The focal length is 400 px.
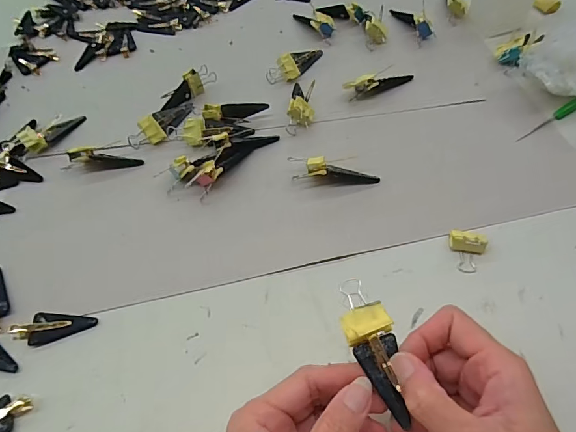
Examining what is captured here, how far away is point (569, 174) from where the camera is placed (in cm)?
36.4

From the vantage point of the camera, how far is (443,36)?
49.2cm

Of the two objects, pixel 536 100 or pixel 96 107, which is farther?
pixel 96 107

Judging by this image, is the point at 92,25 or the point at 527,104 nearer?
the point at 527,104

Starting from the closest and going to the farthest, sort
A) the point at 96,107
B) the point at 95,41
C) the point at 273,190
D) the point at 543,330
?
1. the point at 543,330
2. the point at 273,190
3. the point at 96,107
4. the point at 95,41

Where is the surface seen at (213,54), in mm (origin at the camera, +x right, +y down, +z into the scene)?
(-94, -205, 513)

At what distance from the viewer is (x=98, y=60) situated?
0.52 m

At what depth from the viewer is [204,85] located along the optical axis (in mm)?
471

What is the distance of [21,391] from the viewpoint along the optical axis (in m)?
0.30

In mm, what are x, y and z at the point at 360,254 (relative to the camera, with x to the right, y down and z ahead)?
(61, 33, 336)

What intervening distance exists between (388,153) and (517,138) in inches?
5.15

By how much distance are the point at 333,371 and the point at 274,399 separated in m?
0.04

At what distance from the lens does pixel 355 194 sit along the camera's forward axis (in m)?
0.37

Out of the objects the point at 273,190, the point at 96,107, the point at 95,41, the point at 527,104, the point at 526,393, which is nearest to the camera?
the point at 526,393

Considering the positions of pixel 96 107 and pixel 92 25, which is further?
pixel 92 25

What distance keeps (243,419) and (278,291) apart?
117mm

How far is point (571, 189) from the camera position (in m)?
0.35

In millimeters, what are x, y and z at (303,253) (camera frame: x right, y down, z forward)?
(14, 32, 344)

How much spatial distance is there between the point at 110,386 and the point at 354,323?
0.19m

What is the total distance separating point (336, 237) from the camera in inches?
13.77

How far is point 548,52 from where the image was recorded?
0.40 meters

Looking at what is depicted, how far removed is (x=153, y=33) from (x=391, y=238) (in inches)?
17.01
